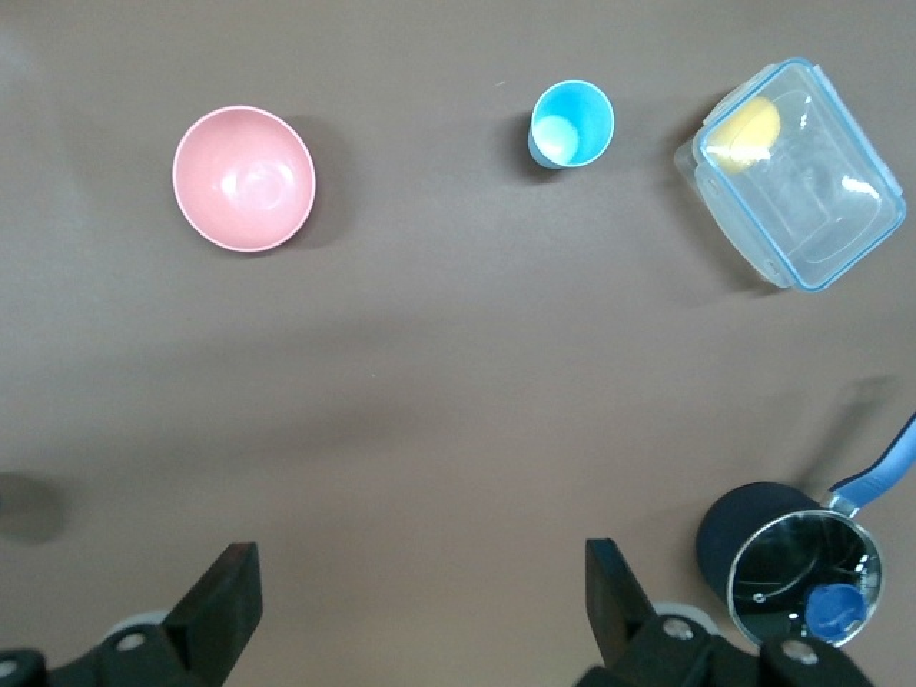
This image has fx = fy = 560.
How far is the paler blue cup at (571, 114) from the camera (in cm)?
56.0
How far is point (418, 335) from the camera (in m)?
0.60
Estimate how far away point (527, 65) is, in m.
0.56
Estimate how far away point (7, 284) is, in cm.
57.6
